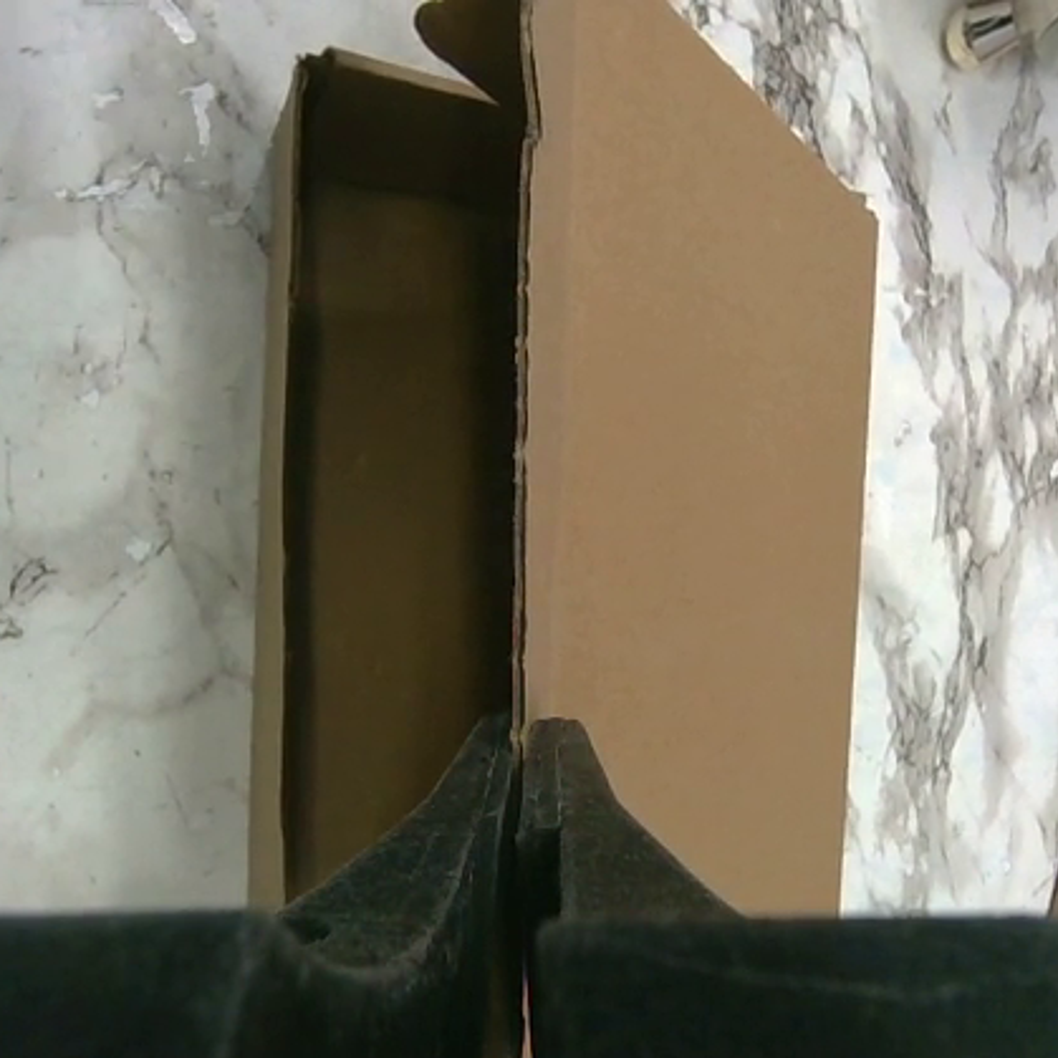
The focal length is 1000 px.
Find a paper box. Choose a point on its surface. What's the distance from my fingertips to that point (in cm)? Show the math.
Where the fingertips would meet: at (527, 732), depth ~ 14.9 cm
Paper box: at (665, 604), depth ~ 22.2 cm
Forward = object depth - fingertip depth = 22.2 - 14.9 = 7.3 cm
Right of the fingertips ~ 2.7 cm
Down from the fingertips ~ -1.9 cm
Total distance = sqrt(forward**2 + right**2 + down**2) = sqrt(7.3**2 + 2.7**2 + (-1.9)**2) = 8.0 cm
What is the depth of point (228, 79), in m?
0.290
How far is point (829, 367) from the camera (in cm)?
30.3
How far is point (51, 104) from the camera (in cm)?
26.9
